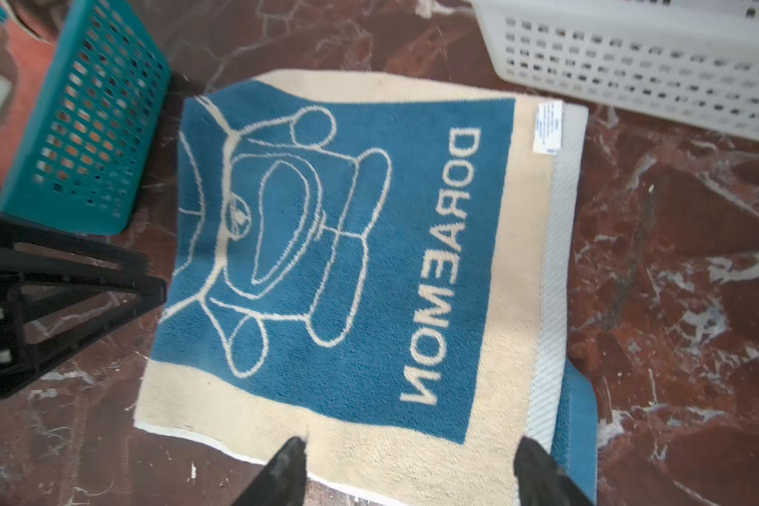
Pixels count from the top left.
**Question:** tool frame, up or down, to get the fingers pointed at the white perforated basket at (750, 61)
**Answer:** It's up.

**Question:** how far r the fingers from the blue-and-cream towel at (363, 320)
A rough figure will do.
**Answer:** 7 in in a straight line.

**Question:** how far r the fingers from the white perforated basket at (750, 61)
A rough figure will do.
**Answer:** 10 in in a straight line.

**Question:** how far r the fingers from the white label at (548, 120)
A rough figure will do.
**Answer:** 10 in in a straight line.

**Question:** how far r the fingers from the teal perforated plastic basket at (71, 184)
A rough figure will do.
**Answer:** 14 in in a straight line.

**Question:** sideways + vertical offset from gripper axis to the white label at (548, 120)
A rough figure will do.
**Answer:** Go 5 in to the right and 3 in up.

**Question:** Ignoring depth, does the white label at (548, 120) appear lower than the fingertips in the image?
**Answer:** No.

